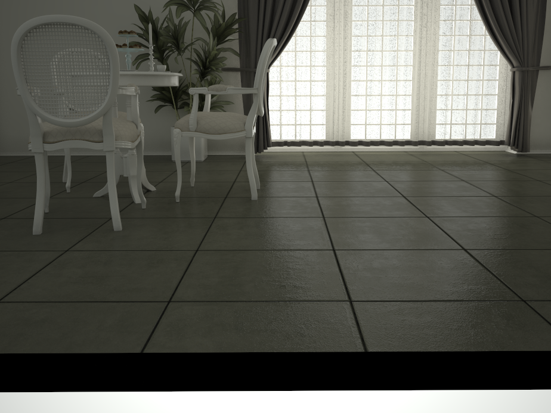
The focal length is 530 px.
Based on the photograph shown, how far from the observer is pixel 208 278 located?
6.69 feet

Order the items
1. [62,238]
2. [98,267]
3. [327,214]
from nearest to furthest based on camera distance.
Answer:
[98,267] < [62,238] < [327,214]

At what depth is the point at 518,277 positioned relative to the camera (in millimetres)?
2022

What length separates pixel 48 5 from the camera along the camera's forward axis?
563 cm

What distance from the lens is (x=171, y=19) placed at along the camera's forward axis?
15.9 ft

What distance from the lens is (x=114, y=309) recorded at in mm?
1763

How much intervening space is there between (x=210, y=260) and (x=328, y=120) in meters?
3.89

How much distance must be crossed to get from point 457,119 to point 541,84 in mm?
1006

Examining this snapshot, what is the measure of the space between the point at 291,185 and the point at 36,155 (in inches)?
75.4

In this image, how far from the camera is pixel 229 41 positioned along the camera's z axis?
5506mm

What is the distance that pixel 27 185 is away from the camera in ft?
13.3

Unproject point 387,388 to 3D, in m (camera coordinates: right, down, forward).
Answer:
(0.31, 0.50, 1.48)

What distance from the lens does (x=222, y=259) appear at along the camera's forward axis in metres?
2.26

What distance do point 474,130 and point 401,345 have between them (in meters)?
4.79

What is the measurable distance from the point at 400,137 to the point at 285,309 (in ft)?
14.5

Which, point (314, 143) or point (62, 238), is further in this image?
point (314, 143)

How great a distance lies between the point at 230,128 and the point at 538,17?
13.1 ft

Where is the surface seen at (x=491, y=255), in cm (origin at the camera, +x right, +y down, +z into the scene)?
(93, 21, 229)

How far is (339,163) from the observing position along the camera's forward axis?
517 cm

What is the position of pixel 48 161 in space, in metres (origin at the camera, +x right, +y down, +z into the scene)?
(-2.36, -0.47, 5.48)

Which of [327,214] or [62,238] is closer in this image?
[62,238]

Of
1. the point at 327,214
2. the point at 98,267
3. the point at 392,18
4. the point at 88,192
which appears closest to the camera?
the point at 98,267

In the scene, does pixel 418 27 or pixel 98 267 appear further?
pixel 418 27
